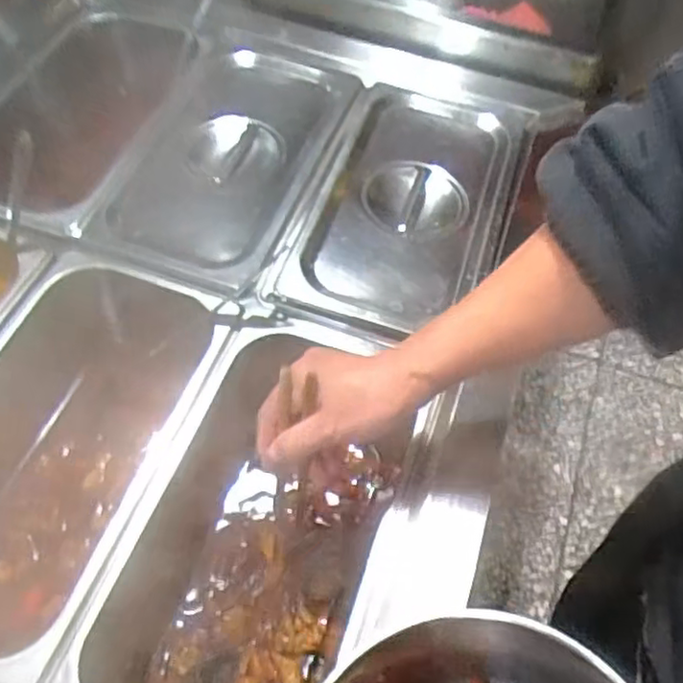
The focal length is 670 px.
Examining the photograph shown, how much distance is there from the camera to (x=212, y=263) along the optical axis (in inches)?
23.37

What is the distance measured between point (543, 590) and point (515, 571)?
0.06 m

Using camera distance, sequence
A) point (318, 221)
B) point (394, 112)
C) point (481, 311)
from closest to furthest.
point (481, 311) → point (318, 221) → point (394, 112)

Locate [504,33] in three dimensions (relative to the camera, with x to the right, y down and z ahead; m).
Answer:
(0.188, -0.357, 0.775)

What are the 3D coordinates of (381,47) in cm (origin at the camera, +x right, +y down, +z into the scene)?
(4.8, -35.3, 80.4)

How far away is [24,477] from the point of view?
1.932 feet

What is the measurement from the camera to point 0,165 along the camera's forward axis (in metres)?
0.91

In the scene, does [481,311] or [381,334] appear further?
[381,334]

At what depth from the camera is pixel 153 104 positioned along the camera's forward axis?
80.6 centimetres

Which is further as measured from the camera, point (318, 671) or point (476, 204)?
point (476, 204)

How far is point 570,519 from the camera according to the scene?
131.4 centimetres

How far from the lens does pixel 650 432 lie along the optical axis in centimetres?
137.9

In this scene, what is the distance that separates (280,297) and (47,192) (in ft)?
1.75

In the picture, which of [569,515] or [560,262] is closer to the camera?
[560,262]

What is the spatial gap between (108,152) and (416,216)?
45.9cm

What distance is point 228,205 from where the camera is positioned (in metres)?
0.62

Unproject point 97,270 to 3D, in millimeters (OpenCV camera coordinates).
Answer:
(-211, -61, 579)

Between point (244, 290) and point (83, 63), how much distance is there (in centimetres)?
41.9

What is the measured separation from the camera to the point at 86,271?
1.902 feet

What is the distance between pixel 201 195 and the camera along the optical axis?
0.63m

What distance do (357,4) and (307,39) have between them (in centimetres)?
7.3

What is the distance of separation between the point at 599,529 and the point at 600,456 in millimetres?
147

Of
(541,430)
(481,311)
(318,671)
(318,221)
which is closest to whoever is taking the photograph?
(481,311)
